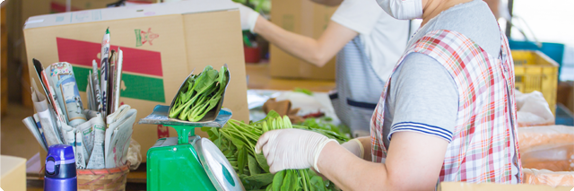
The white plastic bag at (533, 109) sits 1916 mm from the camera.
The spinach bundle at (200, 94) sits 1153 mm from the camera.
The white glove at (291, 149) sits 1205 mm from the camera.
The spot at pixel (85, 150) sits 1304 mm from the camera.
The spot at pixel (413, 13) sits 1232 mm from the camera.
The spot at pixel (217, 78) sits 1145 mm from the camera.
